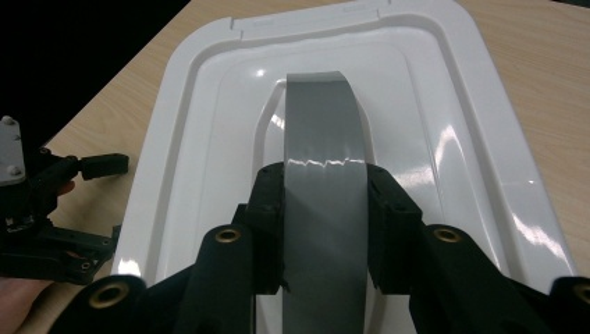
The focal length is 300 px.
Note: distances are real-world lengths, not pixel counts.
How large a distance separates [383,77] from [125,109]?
0.324 m

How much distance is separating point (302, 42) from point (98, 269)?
218 millimetres

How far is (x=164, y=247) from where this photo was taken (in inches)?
4.68

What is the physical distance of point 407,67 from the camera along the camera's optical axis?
14.8 centimetres

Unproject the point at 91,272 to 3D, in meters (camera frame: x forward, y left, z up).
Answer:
(0.215, 0.145, -0.075)

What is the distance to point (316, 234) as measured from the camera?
82mm

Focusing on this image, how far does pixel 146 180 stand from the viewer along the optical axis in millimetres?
136

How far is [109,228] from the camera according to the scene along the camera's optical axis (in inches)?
11.61

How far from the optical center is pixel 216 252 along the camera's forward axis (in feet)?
0.208

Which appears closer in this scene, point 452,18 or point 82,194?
point 452,18

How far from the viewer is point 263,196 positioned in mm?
80

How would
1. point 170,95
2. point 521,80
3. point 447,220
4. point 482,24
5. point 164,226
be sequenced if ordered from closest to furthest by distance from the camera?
point 447,220
point 164,226
point 170,95
point 521,80
point 482,24

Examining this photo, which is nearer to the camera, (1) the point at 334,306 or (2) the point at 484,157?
(1) the point at 334,306

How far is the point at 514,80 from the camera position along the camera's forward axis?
0.279 meters

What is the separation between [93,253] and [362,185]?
0.749 feet

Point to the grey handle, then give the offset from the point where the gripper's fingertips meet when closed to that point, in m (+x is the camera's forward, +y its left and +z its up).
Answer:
[323,139], offset (-0.022, 0.000, 0.017)

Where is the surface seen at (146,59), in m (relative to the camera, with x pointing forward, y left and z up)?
(0.391, 0.191, 0.142)

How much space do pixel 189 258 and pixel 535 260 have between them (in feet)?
0.367
